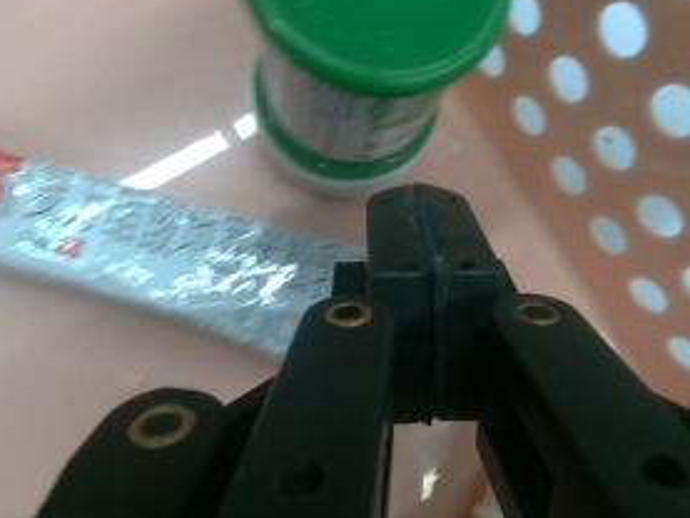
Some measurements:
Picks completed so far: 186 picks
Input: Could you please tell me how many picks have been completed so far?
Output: So far, 186 picks have been completed.
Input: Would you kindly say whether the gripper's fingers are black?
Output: Yes, the gripper's fingers are black.
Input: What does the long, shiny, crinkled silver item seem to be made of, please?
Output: Foil or foil-like wrapping
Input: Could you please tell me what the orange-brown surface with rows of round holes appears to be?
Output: It appears to be the perforated side of a plastic basket or bin.
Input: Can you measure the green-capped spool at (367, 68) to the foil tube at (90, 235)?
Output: approximately 6.1cm
